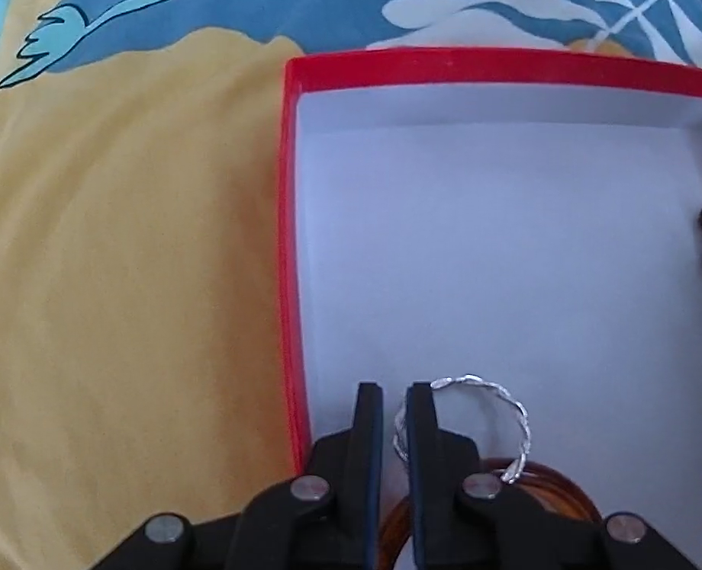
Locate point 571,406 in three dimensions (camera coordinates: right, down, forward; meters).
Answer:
(0.069, 0.039, 0.134)

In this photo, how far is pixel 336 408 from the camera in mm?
134

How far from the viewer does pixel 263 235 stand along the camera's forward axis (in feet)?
0.502

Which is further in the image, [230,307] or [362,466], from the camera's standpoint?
[230,307]

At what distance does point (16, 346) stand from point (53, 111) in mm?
113

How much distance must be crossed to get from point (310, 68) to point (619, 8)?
0.683 feet

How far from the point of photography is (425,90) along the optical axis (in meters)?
0.150

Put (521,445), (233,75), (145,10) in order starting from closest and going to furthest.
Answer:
(521,445)
(233,75)
(145,10)

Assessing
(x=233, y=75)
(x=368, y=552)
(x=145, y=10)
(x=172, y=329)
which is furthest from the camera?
(x=145, y=10)

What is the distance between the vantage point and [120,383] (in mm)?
137

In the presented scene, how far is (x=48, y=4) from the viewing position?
22.4 centimetres

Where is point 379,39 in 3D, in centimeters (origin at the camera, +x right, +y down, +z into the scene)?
(1.1, -11.1, 19.1)

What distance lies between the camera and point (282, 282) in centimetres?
11.6

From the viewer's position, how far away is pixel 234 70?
0.180 meters

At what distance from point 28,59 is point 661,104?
32.9 centimetres

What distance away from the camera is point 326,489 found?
0.076 metres

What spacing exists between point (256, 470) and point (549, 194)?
13.7cm

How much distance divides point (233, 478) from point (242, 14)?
202 millimetres

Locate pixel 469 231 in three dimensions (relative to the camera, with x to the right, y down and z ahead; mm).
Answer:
(40, -18, 155)

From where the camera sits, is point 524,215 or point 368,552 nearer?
point 368,552

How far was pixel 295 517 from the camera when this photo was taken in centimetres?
6.9

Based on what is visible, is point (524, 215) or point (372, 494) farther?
point (524, 215)

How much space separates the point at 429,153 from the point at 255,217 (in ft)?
0.218
